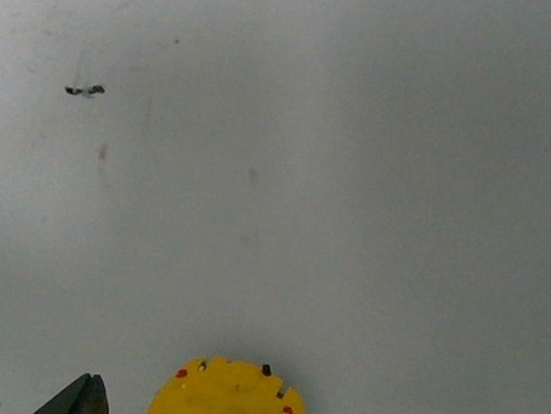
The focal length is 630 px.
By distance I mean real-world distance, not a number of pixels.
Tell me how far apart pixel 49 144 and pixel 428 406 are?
0.143 m

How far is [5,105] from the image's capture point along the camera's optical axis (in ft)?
0.696

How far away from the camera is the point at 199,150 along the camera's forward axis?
0.638 ft

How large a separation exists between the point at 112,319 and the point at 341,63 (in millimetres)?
105

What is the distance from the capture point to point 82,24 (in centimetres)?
20.7

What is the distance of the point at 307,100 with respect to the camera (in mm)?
187

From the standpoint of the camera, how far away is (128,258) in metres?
0.198

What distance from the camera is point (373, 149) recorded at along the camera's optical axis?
181 millimetres

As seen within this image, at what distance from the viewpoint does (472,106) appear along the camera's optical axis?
175 mm

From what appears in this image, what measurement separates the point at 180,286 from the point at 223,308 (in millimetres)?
15

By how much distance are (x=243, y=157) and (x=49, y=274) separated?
0.245ft

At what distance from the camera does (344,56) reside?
0.606 ft

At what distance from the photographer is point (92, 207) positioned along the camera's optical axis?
0.664ft

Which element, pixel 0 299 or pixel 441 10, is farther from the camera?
pixel 0 299

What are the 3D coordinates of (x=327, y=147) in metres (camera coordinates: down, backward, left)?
(-0.017, -0.184, -0.015)

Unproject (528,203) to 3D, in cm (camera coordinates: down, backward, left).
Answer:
(-0.1, -16.9, -6.9)

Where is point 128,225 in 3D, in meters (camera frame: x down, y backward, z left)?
(0.006, -0.199, 0.046)

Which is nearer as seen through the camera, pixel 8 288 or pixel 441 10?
pixel 441 10

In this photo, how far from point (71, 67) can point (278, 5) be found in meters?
0.070

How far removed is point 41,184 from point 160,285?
2.07 inches
